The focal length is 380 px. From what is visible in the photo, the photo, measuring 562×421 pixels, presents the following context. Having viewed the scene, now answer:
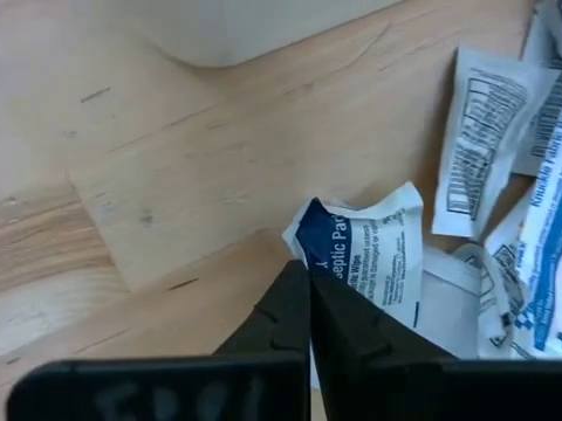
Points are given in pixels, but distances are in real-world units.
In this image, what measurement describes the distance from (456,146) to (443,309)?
5.2cm

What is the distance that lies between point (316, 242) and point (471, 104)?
65mm

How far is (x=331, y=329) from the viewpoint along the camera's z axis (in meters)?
0.08

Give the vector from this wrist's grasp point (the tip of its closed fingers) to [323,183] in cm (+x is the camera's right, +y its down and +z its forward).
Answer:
(0.5, -2.9, 1.4)

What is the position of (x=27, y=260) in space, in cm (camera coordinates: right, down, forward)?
(-8.1, 1.6, 11.9)

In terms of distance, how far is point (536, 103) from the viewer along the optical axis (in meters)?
0.12

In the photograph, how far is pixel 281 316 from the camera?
0.237 feet

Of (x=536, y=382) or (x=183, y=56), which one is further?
(x=183, y=56)

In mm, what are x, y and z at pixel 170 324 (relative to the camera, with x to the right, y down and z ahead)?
(-37, 38, 124)

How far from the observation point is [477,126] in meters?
0.12

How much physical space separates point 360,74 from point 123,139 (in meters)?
0.08

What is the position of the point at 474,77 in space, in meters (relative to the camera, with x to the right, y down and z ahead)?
(0.061, -0.042, 0.120)

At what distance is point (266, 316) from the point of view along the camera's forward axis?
0.07 metres

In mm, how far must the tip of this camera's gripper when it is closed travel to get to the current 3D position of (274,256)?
19

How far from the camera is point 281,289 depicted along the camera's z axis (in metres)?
0.09

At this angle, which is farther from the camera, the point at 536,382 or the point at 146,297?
the point at 146,297

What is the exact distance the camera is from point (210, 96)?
117mm

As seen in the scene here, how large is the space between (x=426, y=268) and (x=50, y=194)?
4.77 inches

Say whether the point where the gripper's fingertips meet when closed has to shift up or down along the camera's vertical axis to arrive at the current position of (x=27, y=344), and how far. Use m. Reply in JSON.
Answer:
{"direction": "down", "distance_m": 0.024}

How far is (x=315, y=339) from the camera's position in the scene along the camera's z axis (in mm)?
89

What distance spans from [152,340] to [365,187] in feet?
0.28

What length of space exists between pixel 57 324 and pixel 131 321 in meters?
0.02

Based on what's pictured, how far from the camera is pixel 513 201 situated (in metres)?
0.12

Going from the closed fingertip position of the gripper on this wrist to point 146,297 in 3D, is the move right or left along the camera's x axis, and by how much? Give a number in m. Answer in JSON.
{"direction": "left", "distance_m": 0.053}
